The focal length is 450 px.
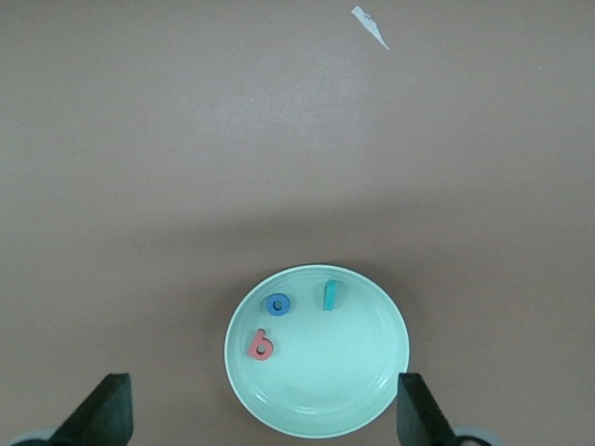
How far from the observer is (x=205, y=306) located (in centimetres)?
49.9

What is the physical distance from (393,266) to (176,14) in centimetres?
34.8

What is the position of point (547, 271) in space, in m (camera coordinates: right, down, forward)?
(0.277, 0.053, 0.499)

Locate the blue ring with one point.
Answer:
[277, 304]

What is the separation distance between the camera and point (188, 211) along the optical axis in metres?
0.482

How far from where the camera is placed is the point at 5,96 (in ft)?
1.506

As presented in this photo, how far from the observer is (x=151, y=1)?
44.6 centimetres

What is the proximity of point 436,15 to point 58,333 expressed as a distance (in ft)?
1.744

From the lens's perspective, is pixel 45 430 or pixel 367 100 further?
pixel 45 430

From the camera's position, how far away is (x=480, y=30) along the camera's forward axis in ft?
1.497

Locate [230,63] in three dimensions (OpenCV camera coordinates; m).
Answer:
(-0.069, -0.164, 0.457)

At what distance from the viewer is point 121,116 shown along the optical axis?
464mm

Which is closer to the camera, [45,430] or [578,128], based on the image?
[578,128]

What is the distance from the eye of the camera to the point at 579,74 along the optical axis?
0.465m

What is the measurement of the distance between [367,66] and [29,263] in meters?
0.420

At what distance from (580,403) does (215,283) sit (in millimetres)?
443

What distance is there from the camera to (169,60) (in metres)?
0.456

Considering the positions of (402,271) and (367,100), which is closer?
(367,100)
